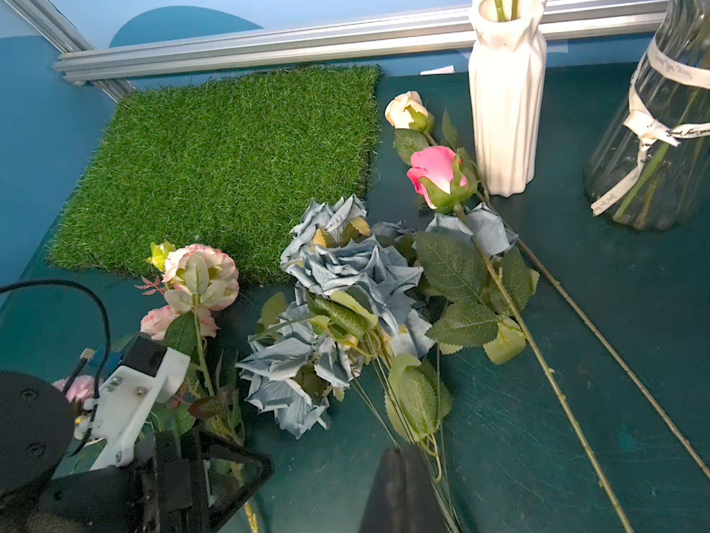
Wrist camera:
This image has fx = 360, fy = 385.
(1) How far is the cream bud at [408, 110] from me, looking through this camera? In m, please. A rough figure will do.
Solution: 0.42 m
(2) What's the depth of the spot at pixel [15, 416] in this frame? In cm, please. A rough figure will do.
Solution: 18 cm
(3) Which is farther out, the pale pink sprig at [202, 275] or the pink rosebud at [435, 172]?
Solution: the pale pink sprig
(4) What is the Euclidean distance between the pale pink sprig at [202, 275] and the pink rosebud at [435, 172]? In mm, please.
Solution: 259 mm
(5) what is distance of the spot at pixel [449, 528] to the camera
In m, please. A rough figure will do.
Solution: 0.27 m
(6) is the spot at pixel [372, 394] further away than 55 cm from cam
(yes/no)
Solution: no
